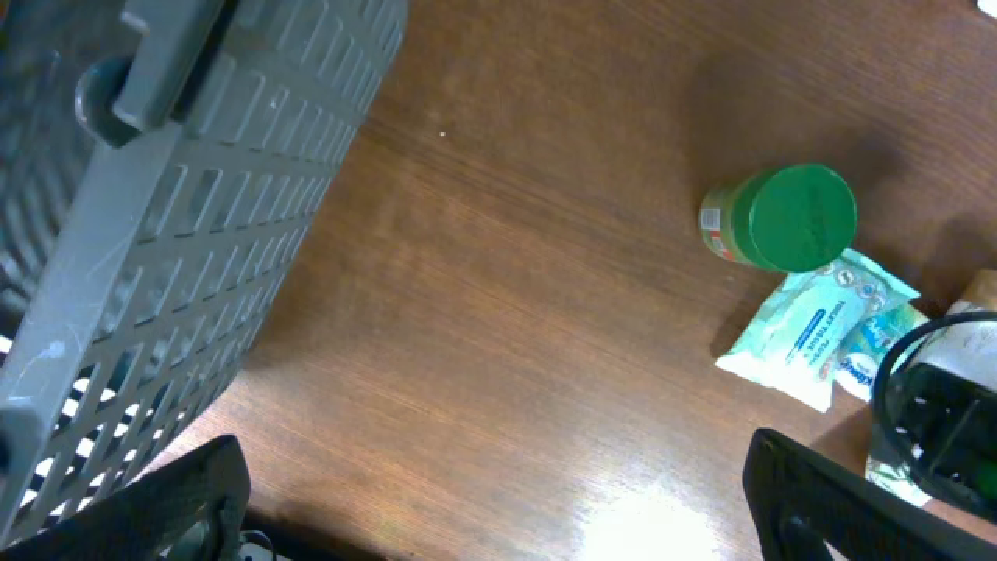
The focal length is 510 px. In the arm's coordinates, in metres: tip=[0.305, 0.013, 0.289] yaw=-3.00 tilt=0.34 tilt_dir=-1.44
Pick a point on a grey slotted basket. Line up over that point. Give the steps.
Grey slotted basket: at (195, 203)
Where the gripper would land: (498, 282)
Offset right in the picture ~ -0.110 m
Offset up in the picture ~ 0.051 m
Picture right, in the arm's axes = (cos(yaw), sin(yaw)) = (cos(-3.00), sin(-3.00)) = (-0.990, -0.141)
Picture up, in the arm's axes = (-sin(yaw), cos(yaw)) = (0.141, -0.990)
Move = offset right * picture right + offset up * picture up = -0.110 * (-0.990, -0.141) + 0.051 * (0.141, -0.990) = (0.116, -0.035) m
New position = tip + move = (0.305, 0.013) + (0.116, -0.035) = (0.421, -0.022) m
Length of the move = sqrt(0.116**2 + (-0.035)**2) = 0.121 m
Lined up already (within 0.02 m)? 0.121 >= 0.02, so no
